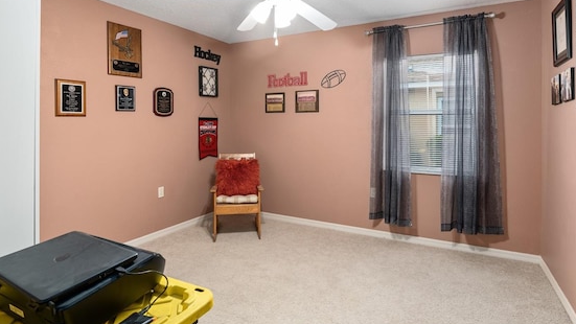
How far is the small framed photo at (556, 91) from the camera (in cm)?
256.2
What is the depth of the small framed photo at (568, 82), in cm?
230.5
